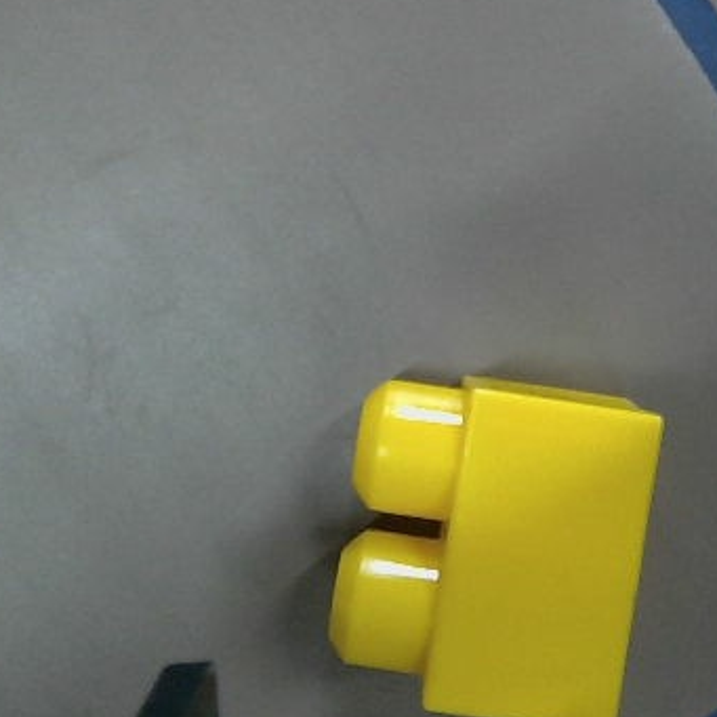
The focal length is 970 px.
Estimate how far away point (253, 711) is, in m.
0.214
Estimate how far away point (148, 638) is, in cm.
21.2
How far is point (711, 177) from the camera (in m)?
0.215
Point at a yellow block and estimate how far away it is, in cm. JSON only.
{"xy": [509, 610], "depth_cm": 18.5}
